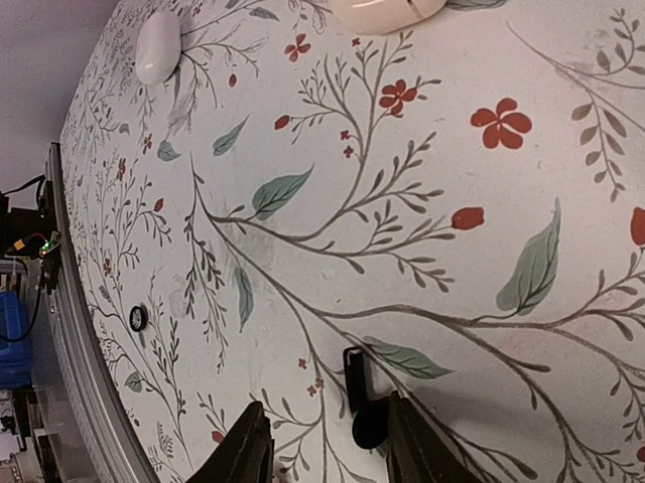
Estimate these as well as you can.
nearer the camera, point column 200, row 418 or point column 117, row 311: point column 200, row 418
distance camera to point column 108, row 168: 25 cm
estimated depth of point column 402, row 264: 10 cm
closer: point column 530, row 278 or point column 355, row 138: point column 530, row 278
